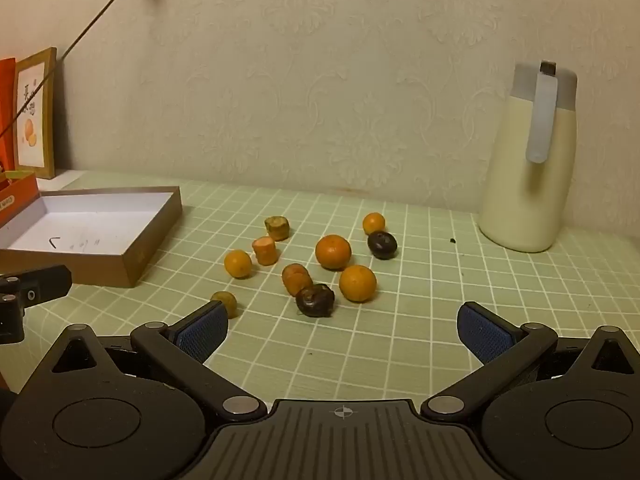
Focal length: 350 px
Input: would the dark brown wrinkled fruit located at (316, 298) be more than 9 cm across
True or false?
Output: false
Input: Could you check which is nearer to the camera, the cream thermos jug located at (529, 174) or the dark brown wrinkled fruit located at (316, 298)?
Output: dark brown wrinkled fruit
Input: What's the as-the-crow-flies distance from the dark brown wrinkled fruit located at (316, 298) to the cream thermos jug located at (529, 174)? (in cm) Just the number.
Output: 32.5
